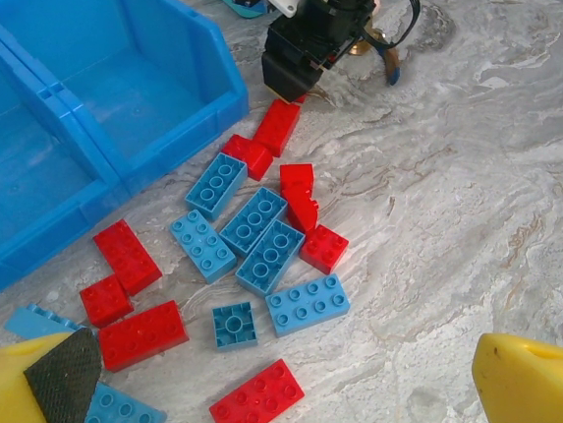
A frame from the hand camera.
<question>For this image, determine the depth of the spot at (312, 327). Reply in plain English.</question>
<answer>The spot at (312, 327) has a depth from the camera of 32.4 cm.</answer>
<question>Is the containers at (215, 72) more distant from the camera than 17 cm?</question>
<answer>Yes</answer>
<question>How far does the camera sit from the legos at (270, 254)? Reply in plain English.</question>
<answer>The distance from the camera to the legos at (270, 254) comes out to 33.9 cm.</answer>
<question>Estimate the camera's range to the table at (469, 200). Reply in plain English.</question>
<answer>The table at (469, 200) is at a depth of 38.8 cm.</answer>
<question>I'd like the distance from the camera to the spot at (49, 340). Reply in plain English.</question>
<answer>Measured from the camera, the spot at (49, 340) is 8.4 cm away.</answer>
